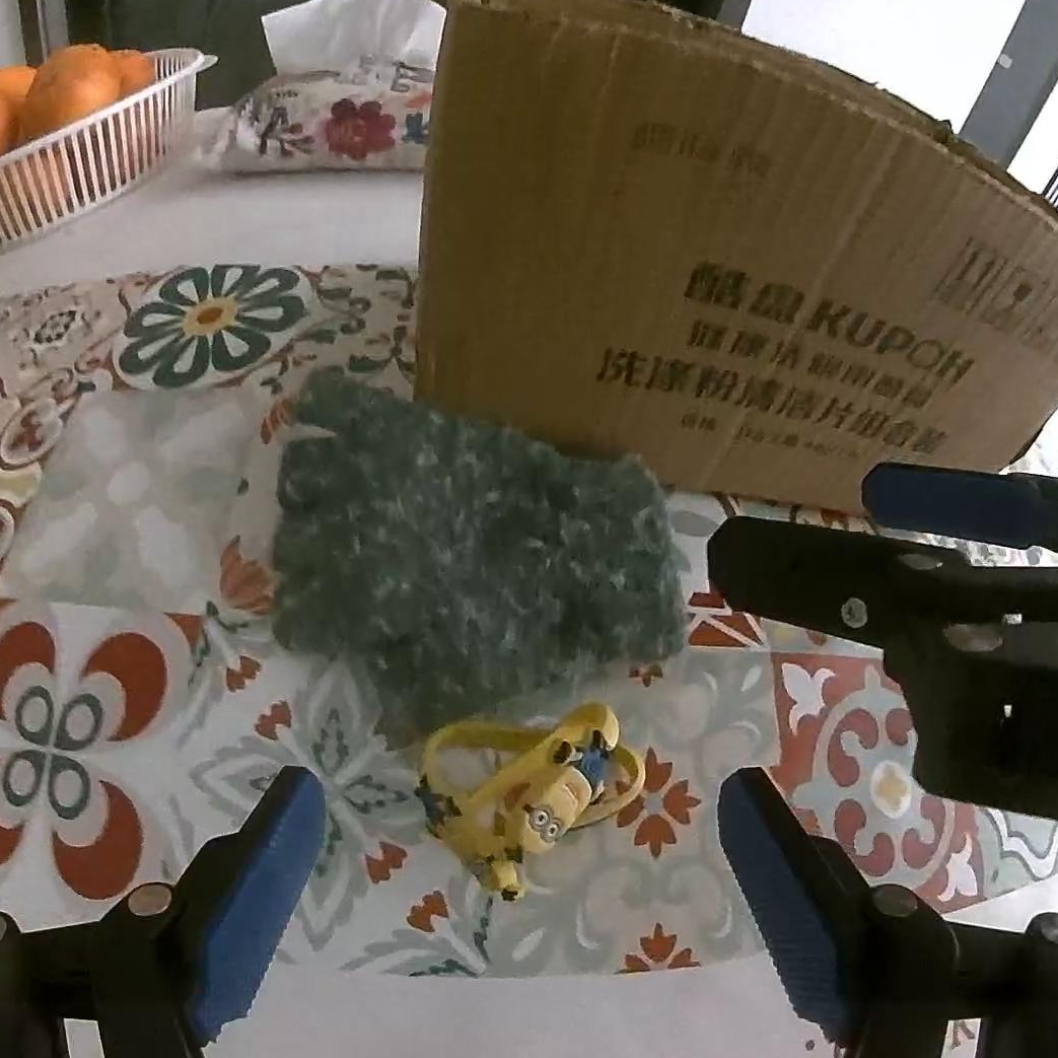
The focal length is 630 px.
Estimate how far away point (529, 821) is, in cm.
14.0
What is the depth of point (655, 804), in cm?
17.2
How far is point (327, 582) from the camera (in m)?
0.160
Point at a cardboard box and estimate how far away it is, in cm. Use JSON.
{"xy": [706, 255], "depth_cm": 13.1}
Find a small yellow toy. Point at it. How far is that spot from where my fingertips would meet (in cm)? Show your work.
Where the fingertips would meet: at (520, 775), depth ≈ 13.1 cm
Small yellow toy: at (559, 785), depth ≈ 14.4 cm
Ahead = object depth − fingertip depth = 14.4 − 13.1 = 1.3 cm
Right of the fingertips ≈ 0.9 cm
Down from the fingertips ≈ 0.6 cm
Straight-line distance = √(ahead² + right² + down²) = √(1.3² + 0.9² + 0.6²) = 1.7 cm
